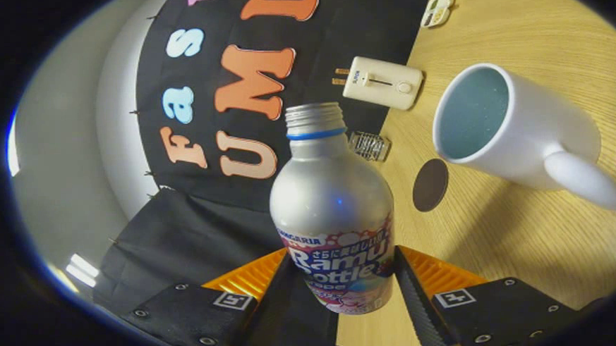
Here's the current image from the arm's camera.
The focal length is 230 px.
1. Is the bottle seen at <331, 216> further back in the scene than the point at <303, 323>?
A: No
B: Yes
A
2. Could you estimate how far the point at <347, 309> is from the camera?
A: 1.9 cm
B: 3.6 cm
C: 6.9 cm
D: 13.3 cm
D
3. How far is the bottle seen at <331, 216> from the point at <452, 278>?
A: 3.3 cm
B: 15.5 cm
C: 33.2 cm
D: 7.2 cm
D
4. Find the distance between the point at <227, 285> and the camera.
A: 17.3 cm
B: 9.8 cm
B
5. Report the depth value at the point at <394, 82>.
A: 10.0 cm
B: 16.4 cm
C: 44.2 cm
D: 26.9 cm
C
6. Given the point at <423, 286> and the point at <509, 197>, return the one farther from the camera.
A: the point at <509, 197>
B: the point at <423, 286>
A
